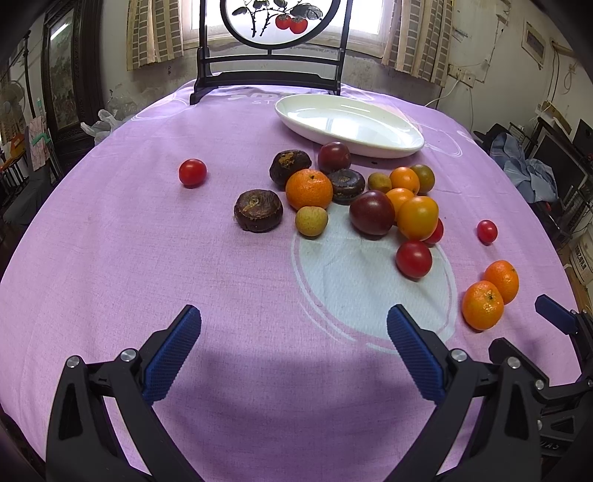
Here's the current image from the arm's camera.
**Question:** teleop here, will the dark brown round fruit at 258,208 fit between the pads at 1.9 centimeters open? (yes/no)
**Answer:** No.

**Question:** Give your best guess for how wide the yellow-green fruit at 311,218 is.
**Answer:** 2.6 centimeters.

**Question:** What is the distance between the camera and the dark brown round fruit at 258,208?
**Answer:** 18.5 centimeters.

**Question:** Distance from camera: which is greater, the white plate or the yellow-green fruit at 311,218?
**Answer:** The white plate.

